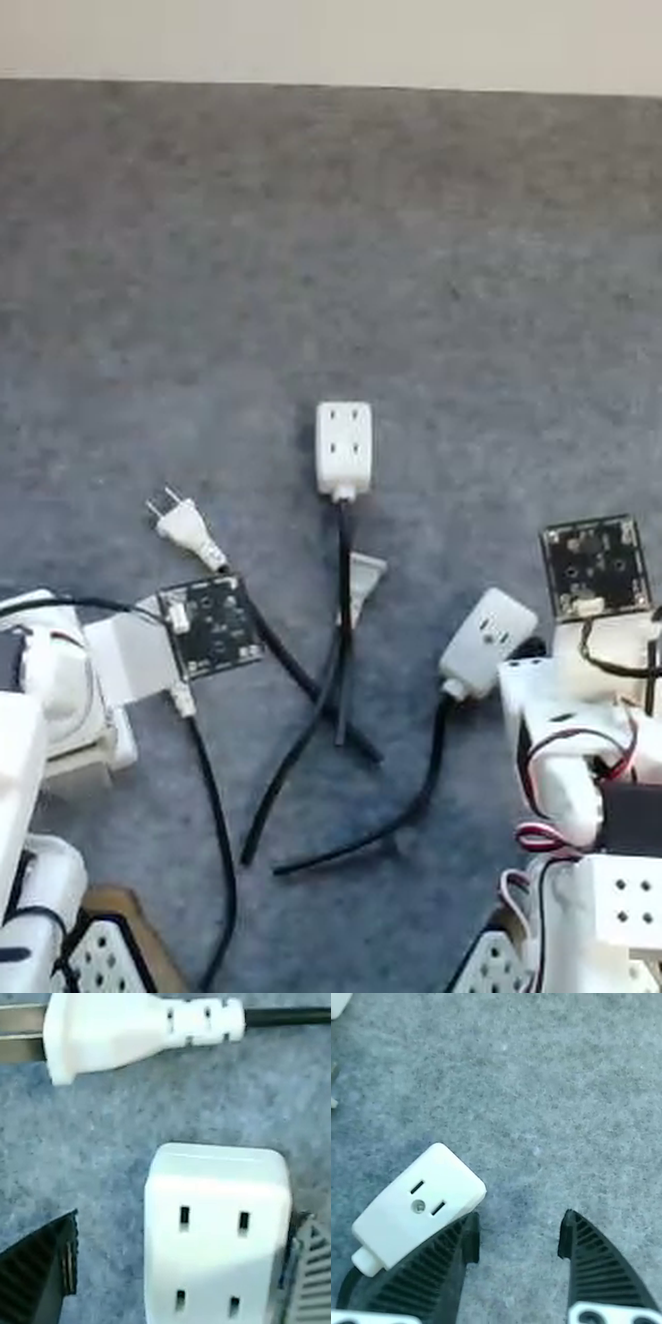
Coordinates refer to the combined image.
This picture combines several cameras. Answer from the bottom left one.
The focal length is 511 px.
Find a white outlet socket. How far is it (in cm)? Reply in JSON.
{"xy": [215, 1262], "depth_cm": 13.0}
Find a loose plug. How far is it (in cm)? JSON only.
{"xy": [108, 1027], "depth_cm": 12.0}
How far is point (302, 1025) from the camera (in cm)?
11.7
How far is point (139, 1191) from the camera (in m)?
0.144
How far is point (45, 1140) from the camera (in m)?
0.146
